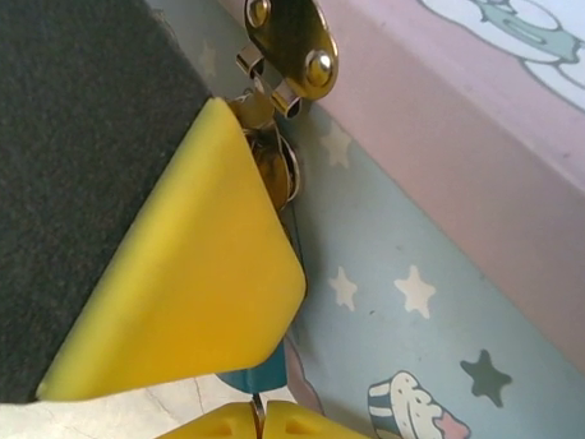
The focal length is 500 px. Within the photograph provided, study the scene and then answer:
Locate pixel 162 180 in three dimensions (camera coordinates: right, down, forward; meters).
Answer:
(-0.013, -0.004, 0.050)

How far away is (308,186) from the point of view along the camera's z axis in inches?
3.19

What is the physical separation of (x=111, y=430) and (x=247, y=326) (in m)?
0.118

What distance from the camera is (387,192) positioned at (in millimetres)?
70

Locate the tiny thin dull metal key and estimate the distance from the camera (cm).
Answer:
[257, 409], 8.6 cm

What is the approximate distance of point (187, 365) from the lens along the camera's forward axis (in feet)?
0.198

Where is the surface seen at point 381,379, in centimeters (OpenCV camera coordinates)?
(1.4, 2.5, 8.0)

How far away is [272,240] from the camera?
6.6 cm

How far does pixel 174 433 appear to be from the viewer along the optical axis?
0.250ft

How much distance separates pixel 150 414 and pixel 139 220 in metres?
0.133

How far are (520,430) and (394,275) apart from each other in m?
0.025

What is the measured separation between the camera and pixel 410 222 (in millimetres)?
69

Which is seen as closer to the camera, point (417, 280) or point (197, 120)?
point (197, 120)

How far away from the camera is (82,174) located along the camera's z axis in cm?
4.5

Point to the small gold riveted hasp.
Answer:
[289, 17]

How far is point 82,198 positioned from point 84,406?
0.477ft

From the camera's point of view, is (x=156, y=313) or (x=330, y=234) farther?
(x=330, y=234)

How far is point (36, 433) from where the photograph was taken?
0.161m
